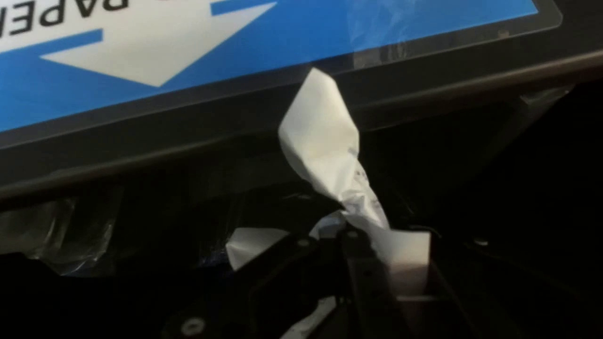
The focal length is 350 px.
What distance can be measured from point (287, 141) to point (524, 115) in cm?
16.9

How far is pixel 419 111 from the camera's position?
12.9 cm

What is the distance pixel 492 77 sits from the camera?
12.2cm

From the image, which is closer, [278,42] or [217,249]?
[278,42]

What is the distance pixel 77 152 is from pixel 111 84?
0.029m

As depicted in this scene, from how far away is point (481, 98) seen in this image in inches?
5.08

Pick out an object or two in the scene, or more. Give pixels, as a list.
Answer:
- held tissue (322, 129)

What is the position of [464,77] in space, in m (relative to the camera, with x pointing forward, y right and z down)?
(0.122, 0.057, -0.033)

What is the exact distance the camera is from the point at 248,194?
1.743 ft

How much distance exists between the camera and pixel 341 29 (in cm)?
13.2

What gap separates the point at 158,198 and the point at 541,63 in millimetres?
387

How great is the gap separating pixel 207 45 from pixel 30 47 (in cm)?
7.6

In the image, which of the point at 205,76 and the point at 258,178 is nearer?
the point at 205,76

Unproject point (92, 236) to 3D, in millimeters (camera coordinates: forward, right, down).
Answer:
(305, -186, 58)

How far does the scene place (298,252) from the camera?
11.3cm

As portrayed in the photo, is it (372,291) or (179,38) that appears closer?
(372,291)

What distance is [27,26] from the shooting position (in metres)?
0.147

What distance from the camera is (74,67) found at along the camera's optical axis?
0.450ft
